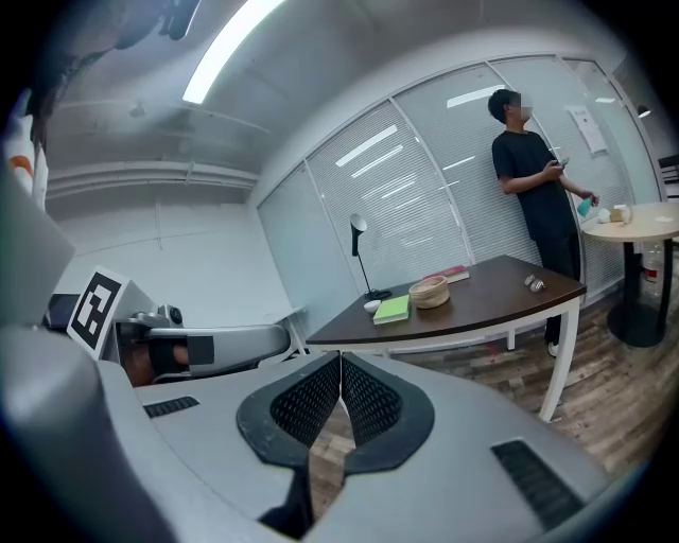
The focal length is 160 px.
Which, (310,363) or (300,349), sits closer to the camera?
(310,363)

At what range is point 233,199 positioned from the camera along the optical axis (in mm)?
2024

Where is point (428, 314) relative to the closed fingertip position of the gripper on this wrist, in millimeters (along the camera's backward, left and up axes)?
(-490, -364, -119)

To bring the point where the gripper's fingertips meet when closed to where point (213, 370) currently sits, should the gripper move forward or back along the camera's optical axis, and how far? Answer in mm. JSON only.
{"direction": "back", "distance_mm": 26}

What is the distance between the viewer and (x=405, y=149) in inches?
42.62

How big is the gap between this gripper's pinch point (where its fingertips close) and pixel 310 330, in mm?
2158

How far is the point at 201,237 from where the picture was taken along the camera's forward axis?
157.9 cm

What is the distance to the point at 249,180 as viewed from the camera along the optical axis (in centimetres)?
197.5

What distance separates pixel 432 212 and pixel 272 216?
6.204ft

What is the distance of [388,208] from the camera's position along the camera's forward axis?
127.8 centimetres

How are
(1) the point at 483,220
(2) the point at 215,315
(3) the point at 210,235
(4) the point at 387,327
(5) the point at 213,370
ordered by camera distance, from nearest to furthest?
1. (5) the point at 213,370
2. (4) the point at 387,327
3. (1) the point at 483,220
4. (2) the point at 215,315
5. (3) the point at 210,235

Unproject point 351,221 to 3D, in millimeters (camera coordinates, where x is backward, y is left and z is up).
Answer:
(-1088, -78, 358)

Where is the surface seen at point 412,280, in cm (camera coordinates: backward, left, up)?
(-130.7, -61.5, -7.1)

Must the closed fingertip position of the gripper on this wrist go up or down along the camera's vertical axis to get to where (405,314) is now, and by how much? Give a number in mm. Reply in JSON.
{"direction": "down", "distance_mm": 126}

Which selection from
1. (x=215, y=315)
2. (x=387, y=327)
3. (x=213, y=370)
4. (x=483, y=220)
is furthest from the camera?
(x=215, y=315)

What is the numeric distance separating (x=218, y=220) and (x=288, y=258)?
1.114 m

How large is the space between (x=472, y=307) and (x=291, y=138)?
93.32 inches

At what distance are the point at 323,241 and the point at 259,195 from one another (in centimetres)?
130.4

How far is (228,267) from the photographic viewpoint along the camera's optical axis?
173.6 cm

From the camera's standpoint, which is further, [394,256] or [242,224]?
[242,224]

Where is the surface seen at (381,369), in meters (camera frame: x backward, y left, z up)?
(-0.082, -0.023, -0.056)

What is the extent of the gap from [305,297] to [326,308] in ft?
1.087

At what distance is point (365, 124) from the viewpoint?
117.6cm

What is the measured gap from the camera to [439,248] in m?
1.143

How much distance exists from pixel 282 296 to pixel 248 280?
0.503 meters

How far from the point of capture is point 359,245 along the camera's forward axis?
58.60 inches

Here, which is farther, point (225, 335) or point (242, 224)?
point (242, 224)
